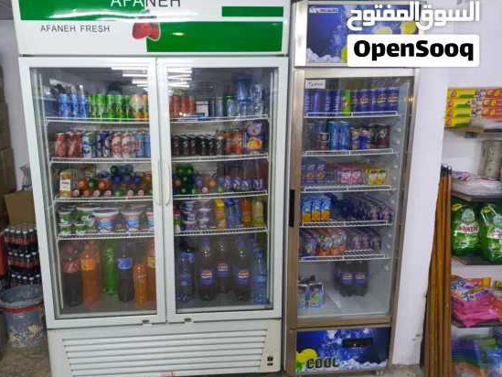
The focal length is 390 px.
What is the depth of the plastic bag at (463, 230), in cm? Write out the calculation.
Edges: (465, 201), (465, 256)
True size: about 30.2 cm
Apparent size = 256 - 201 = 55 px
Distance from the camera = focal length * true size / apparent size = 390 * 30.2 / 55 = 214.1 cm
